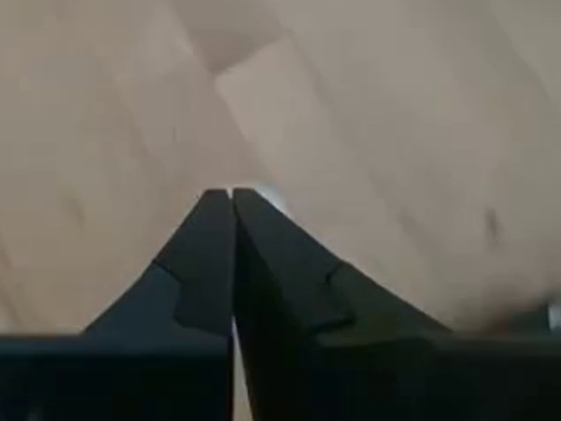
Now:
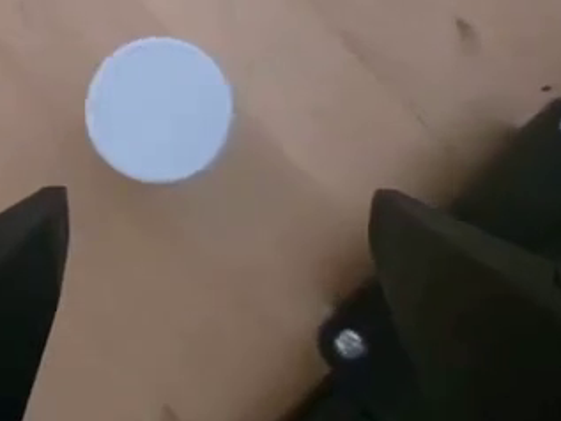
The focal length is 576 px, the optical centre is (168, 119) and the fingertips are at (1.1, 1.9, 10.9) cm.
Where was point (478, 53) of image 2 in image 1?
[499, 242]
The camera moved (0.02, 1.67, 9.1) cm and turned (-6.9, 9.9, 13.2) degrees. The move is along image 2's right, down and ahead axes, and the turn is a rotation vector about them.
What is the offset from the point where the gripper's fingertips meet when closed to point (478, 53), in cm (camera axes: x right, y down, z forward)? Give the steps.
Match in image 1: (499, 242)
Lens distortion: small
Without the rotation = (499, 242) rotated by (6.9, -9.9, -13.2) degrees = (385, 104)
Shift in x = 385 - 478 = -93 px
Pixels from centre = 385 - 168 = 217 px
Depth = (focal length * move right - pixels from centre * move ahead) / shift = (576 * 0.02 - 217 * 9.1) / (-93) = (11.52 - 1974.7) / (-93) = -1963.18 / (-93) = 21.1 cm
Right of the camera = (x - centre x) * depth / focal length = (478 - 168) * 21.1 / 576 = 11.4 cm
Down from the camera = (y - centre y) * depth / focal length = (53 - 119) * 21.1 / 576 = -2.4 cm
From the fingertips = (right, down, depth) - fingertips = (11.4, -2.4, 21.1) - (1.1, 1.9, 10.9) = (10.3, -4.3, 10.2) cm
Is that point where the fingertips would close? no
